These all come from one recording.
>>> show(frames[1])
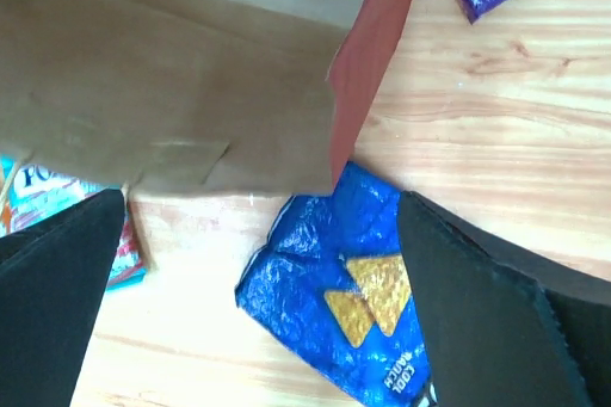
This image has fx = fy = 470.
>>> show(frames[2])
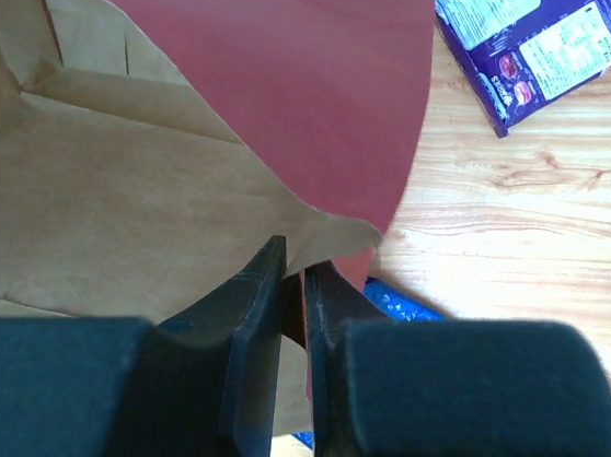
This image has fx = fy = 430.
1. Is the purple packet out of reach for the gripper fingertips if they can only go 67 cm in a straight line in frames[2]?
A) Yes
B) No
B
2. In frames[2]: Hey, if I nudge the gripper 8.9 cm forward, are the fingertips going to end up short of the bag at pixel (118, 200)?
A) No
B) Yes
B
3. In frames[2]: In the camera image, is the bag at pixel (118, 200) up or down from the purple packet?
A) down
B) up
A
